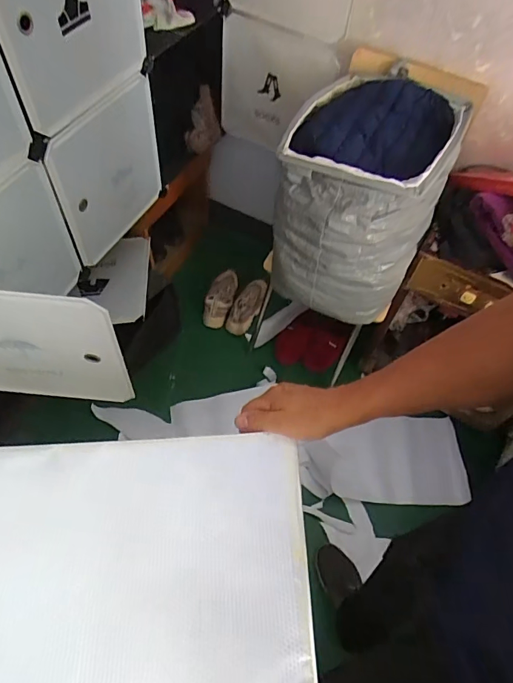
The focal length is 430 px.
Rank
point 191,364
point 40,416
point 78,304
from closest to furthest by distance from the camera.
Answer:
point 78,304 < point 40,416 < point 191,364

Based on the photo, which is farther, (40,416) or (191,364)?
(191,364)

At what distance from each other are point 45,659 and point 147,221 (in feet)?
5.380

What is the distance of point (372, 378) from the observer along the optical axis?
474 millimetres

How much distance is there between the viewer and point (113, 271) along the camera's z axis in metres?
1.477

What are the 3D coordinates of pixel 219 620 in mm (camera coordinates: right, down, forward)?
(-34, 260, 401)

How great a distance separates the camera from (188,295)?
6.616 feet

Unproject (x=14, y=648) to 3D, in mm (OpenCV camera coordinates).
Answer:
(-215, 273, 384)

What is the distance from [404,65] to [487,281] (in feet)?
1.953

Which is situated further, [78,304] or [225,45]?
[225,45]

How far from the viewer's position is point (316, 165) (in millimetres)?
886

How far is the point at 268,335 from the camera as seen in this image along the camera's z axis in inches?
67.99

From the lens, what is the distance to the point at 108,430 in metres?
1.449

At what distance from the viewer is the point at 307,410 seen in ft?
1.571

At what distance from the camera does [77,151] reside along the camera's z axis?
1.084m

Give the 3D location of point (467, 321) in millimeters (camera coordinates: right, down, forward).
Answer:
(210, -20, 431)

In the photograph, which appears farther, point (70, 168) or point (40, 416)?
point (40, 416)

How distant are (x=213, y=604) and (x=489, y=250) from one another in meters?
0.997

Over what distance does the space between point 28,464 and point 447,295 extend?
1.050 m

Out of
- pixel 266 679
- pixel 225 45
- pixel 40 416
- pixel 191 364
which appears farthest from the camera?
pixel 191 364

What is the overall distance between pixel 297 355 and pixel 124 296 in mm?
670

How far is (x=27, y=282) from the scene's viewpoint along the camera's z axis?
97.8 cm

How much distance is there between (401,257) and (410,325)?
44.1 centimetres
